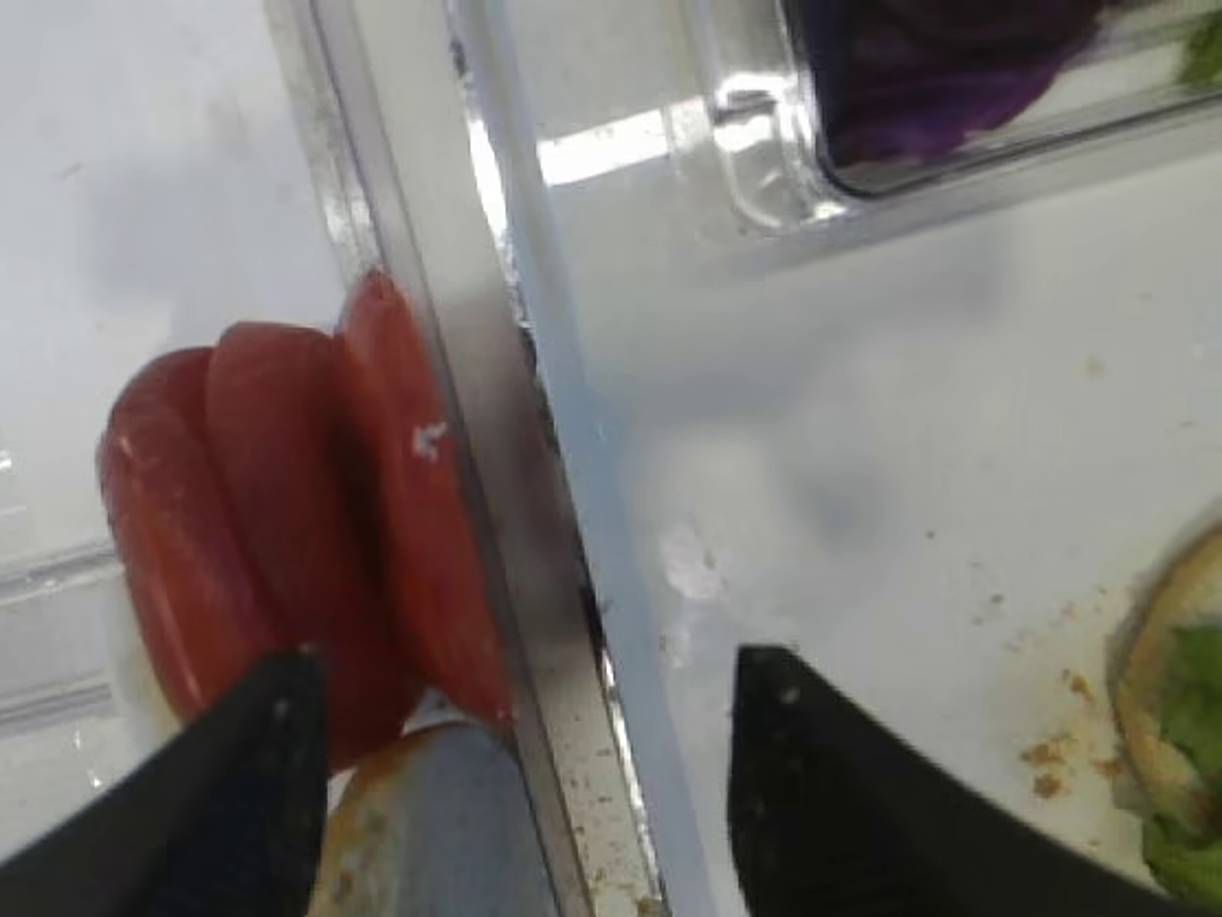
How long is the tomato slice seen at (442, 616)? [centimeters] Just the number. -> 7.2
